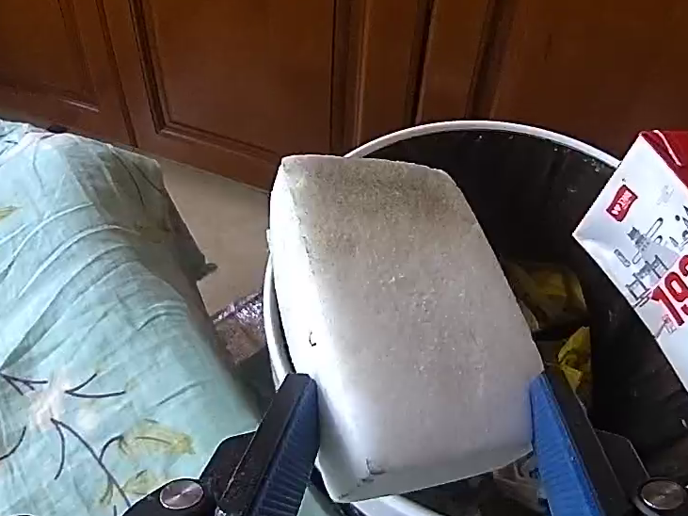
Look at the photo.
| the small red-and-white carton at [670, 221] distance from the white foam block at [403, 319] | 0.096 m. |
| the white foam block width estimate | 0.053 m. |
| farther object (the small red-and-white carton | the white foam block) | The small red-and-white carton. |
